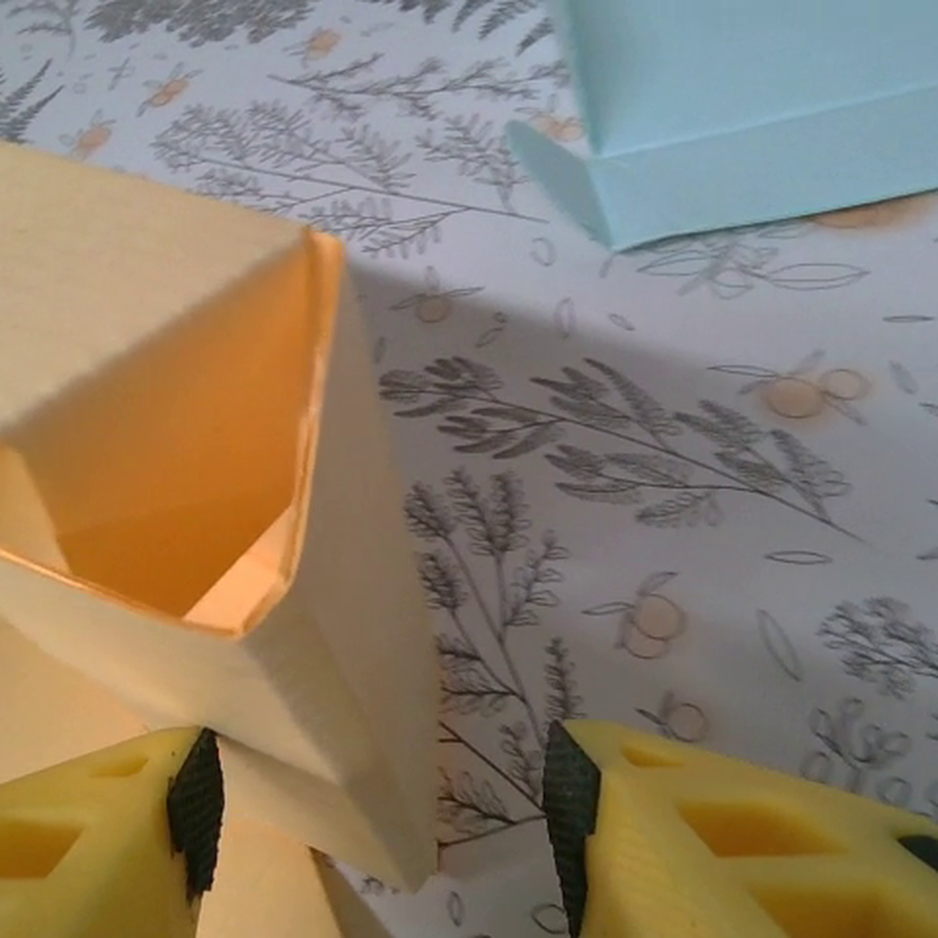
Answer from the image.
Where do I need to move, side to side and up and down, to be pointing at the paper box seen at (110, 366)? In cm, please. 2.4 cm left and 5.2 cm up in the gripper's frame.
